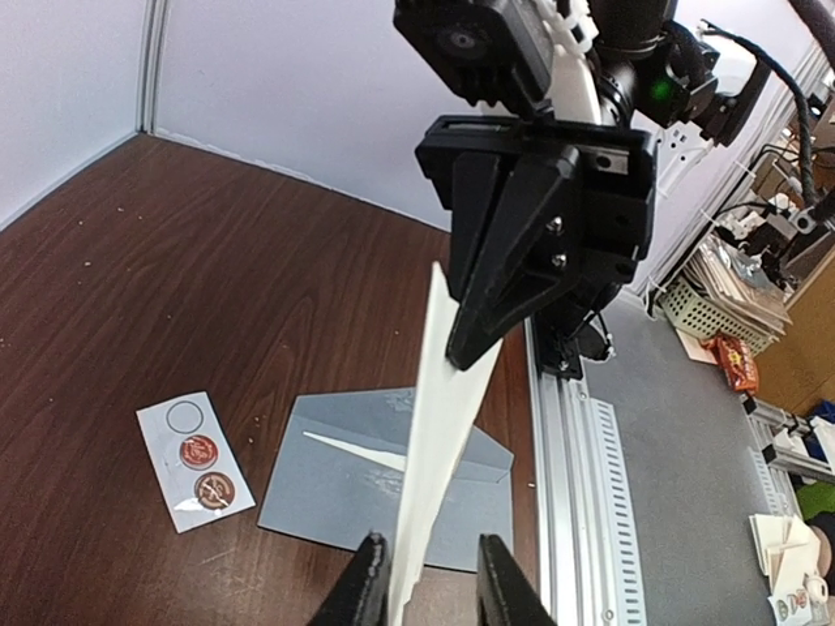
[request] If the gripper moved a little to the left in this view, would it get closer to the envelope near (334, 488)?
[reply] yes
[request] Scanning the camera image from right to left, does the envelope show up later than the gripper?
[reply] yes
